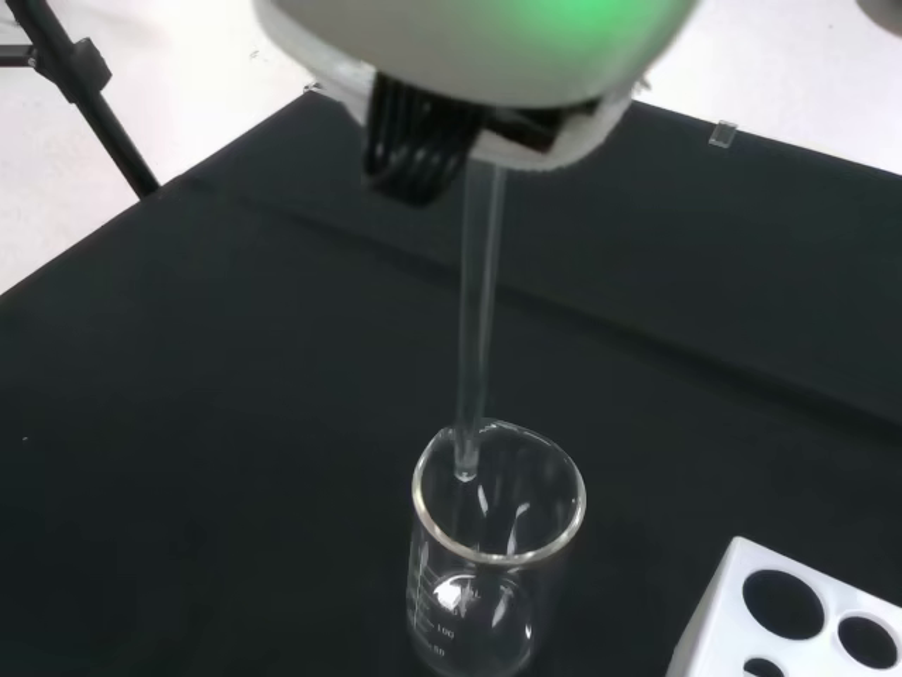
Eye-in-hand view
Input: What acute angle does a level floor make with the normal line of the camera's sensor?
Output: 41 degrees
